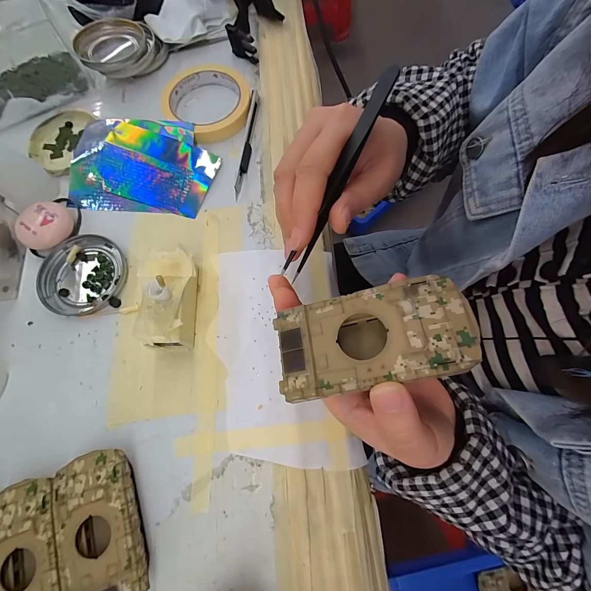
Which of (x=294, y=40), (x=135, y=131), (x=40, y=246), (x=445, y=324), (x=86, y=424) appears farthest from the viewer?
(x=294, y=40)

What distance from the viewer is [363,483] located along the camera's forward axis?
232 mm

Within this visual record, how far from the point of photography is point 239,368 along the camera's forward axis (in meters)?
0.256

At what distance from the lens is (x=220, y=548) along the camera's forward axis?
21.9 centimetres

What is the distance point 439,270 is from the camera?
299 millimetres

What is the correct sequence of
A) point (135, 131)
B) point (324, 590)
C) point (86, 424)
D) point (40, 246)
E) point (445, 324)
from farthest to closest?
1. point (135, 131)
2. point (40, 246)
3. point (86, 424)
4. point (324, 590)
5. point (445, 324)

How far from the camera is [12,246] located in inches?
11.31

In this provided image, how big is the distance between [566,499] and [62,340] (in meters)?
0.388

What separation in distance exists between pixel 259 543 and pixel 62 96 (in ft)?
1.630

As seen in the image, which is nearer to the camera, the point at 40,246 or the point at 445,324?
the point at 445,324

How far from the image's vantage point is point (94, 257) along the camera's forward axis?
11.48 inches

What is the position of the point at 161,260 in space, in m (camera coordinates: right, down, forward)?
(-0.113, -0.029, 0.253)

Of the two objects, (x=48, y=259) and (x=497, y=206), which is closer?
(x=497, y=206)

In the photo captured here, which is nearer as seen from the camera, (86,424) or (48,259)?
(86,424)

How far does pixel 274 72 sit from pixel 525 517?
1.525 feet

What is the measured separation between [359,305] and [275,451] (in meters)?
0.149

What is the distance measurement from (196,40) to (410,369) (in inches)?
17.91

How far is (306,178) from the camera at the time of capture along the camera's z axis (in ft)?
0.543

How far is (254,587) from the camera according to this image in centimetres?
21.2

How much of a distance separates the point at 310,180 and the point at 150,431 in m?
0.228

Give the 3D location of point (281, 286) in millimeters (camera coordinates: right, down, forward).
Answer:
(-9, -6, 192)

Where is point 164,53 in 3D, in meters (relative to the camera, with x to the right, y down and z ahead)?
(-0.159, -0.294, 0.364)

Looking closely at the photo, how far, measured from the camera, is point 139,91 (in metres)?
0.366
